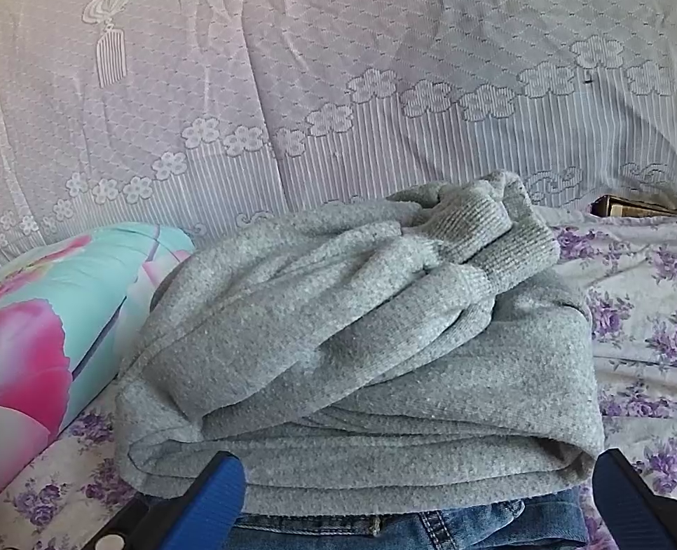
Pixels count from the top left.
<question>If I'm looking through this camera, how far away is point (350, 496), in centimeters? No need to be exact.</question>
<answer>I'd say 16 cm.</answer>
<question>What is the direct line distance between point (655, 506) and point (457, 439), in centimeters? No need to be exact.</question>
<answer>Roughly 9 cm in a straight line.</answer>
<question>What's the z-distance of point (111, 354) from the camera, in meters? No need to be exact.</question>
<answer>0.39 m, roughly.</answer>
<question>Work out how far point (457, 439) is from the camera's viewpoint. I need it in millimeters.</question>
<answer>Maybe 152 mm.</answer>
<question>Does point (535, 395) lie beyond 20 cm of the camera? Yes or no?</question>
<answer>no</answer>
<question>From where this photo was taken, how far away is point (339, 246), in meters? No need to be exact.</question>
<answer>Its depth is about 0.18 m.</answer>
